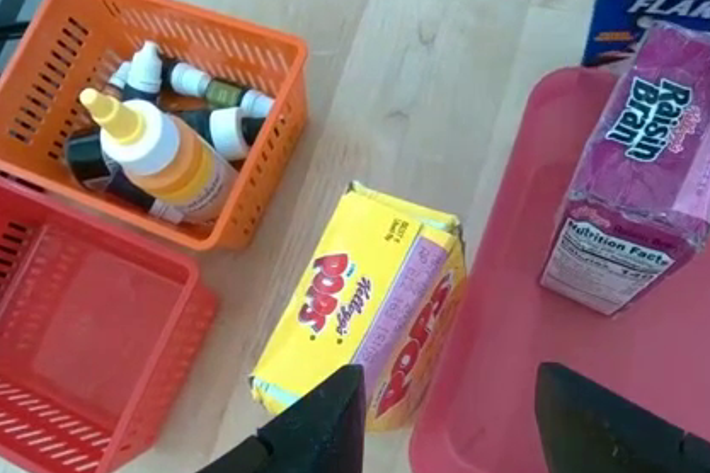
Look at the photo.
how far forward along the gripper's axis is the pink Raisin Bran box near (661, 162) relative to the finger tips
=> about 0.070 m
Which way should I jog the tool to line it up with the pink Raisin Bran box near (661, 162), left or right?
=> right
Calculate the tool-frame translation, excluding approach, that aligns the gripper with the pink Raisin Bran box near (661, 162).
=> right by 0.068 m, then up by 0.034 m
